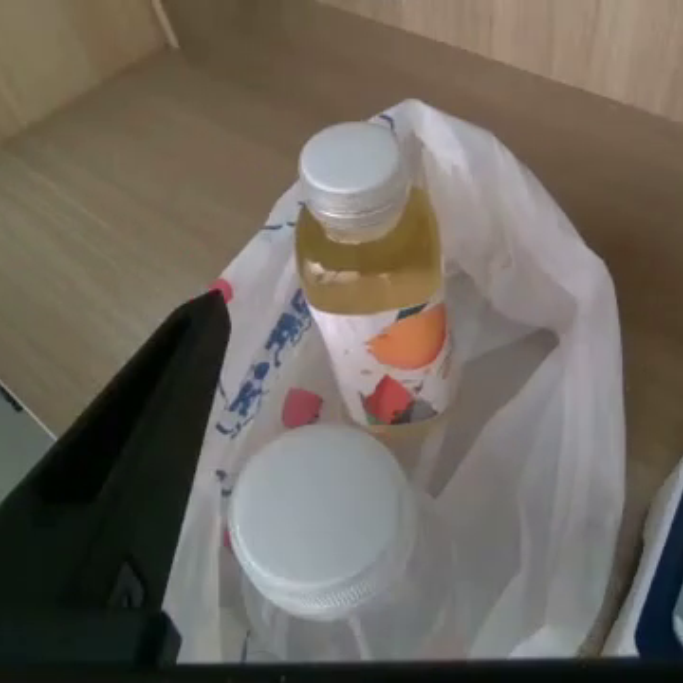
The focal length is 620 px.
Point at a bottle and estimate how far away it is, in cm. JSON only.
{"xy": [369, 249], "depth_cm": 24.8}
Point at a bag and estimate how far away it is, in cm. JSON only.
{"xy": [516, 465], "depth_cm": 32.4}
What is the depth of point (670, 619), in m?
0.255
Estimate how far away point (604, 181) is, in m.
0.498
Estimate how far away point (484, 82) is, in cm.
56.3
